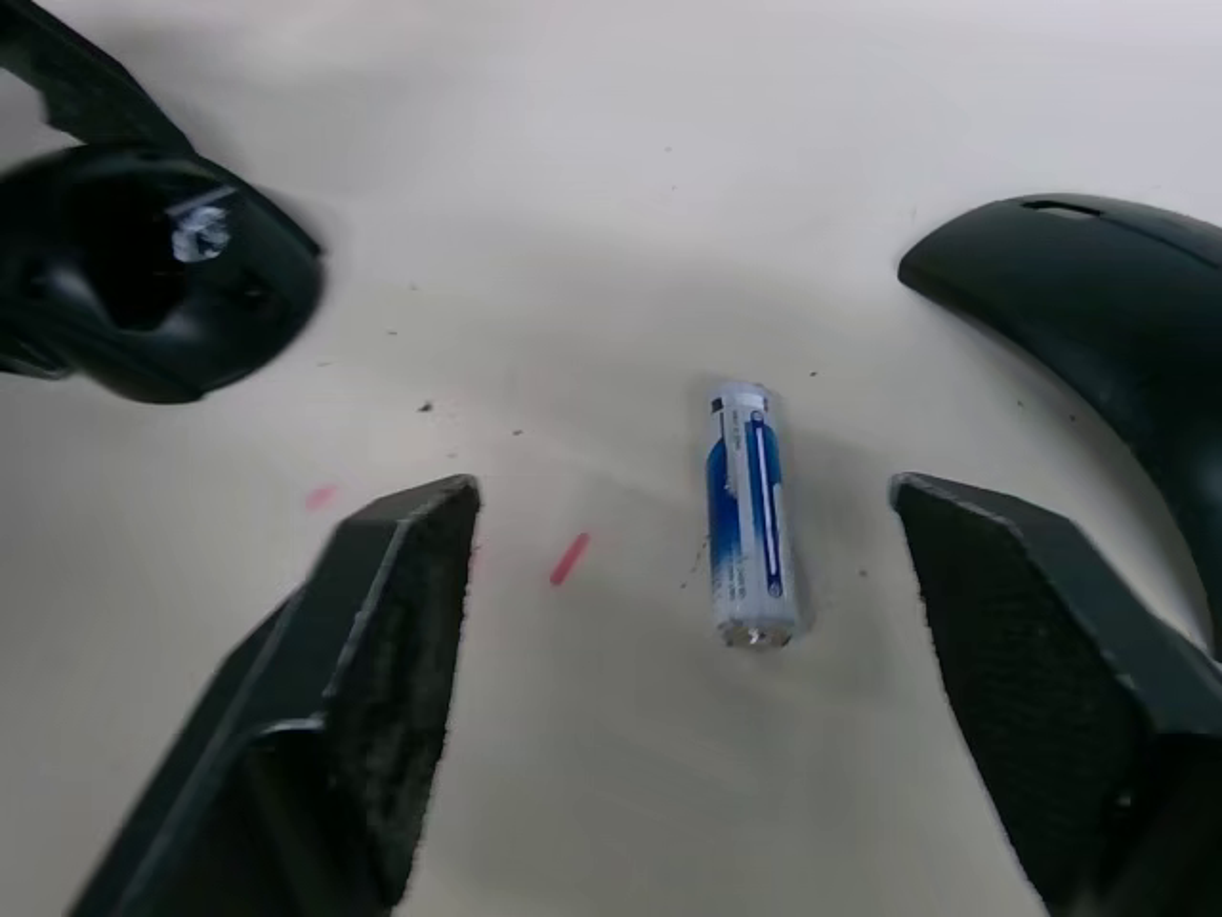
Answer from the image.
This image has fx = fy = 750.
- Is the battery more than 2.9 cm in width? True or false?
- false
